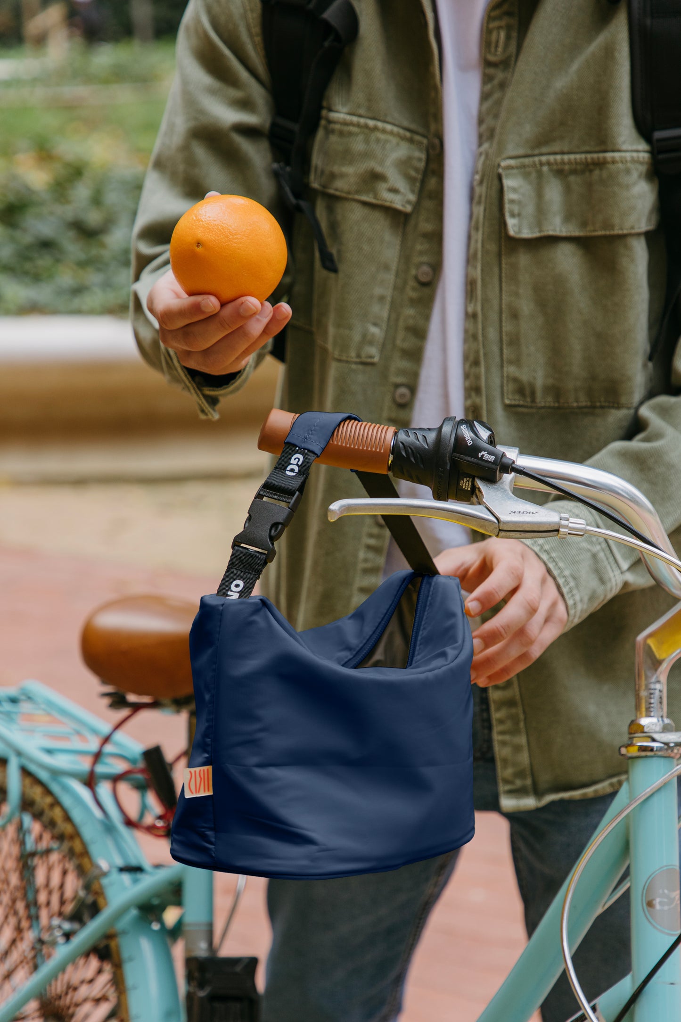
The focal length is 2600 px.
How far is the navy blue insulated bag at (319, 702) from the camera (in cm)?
183.7
